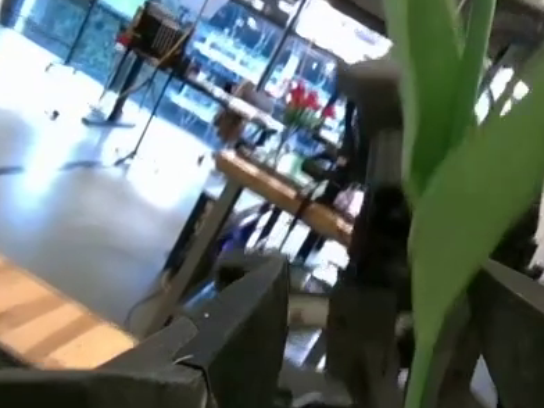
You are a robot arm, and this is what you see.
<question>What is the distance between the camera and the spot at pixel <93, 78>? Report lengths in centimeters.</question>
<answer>Somewhere near 488.8 centimeters.</answer>
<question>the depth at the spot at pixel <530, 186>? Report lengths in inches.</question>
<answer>Roughly 3.2 inches.</answer>
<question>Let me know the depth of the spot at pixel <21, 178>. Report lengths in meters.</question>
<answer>It's roughly 2.670 meters from the lens.</answer>
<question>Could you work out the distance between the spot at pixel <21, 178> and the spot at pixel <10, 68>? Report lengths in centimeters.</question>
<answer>I get 216.8 centimeters.</answer>
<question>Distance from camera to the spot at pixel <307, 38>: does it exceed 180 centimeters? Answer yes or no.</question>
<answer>Yes.</answer>
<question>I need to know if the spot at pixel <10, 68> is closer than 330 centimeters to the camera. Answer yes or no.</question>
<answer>No.</answer>
